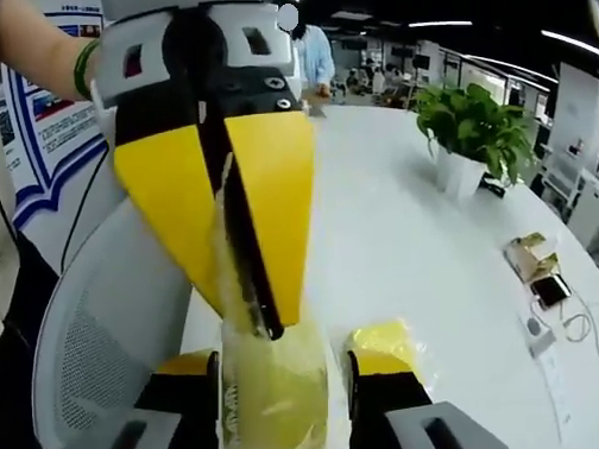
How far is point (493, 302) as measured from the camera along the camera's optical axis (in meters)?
0.340

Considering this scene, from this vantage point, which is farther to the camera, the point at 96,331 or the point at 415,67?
the point at 415,67

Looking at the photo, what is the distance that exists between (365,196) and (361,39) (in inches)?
222.46

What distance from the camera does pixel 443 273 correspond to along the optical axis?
40.3 cm

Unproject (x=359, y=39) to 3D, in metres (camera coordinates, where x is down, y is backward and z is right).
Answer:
(-4.132, -4.352, 1.401)

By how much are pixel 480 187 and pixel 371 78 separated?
211.68 inches

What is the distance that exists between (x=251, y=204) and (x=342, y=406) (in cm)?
28.9

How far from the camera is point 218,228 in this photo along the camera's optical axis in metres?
0.063

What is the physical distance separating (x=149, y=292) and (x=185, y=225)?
13.95 inches

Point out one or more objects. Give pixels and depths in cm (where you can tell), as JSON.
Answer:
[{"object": "white mesh-backed chair", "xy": [96, 342]}, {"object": "silicone block", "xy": [271, 399]}, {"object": "phone", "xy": [550, 289]}, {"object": "white cable", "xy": [590, 320]}, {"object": "white table", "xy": [435, 247], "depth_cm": 45.9}, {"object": "potted plant", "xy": [477, 128], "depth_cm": 46.4}]

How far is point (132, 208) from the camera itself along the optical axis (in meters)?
0.347

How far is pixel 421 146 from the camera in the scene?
964mm

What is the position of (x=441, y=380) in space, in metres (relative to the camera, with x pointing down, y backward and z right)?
(0.204, -0.249, 0.197)

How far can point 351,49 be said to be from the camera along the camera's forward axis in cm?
459.7

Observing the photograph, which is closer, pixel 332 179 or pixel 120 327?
pixel 120 327

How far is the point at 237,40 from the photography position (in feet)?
0.221

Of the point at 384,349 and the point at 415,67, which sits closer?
the point at 384,349

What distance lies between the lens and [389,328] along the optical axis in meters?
0.283
